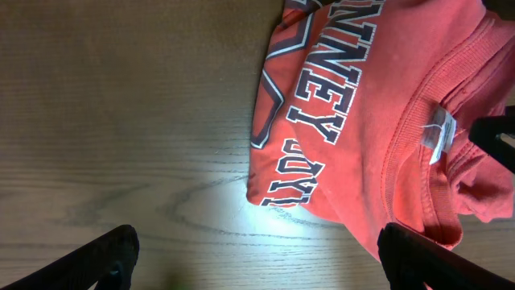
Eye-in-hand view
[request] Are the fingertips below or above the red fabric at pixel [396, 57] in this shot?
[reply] below
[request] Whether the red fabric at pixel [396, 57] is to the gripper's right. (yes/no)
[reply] yes
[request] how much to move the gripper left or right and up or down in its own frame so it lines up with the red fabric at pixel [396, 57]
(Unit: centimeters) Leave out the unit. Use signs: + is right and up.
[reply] [9.2, 4.9]
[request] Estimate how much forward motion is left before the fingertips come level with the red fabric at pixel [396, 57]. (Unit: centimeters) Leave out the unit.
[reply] 11.0
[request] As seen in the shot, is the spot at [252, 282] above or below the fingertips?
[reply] below
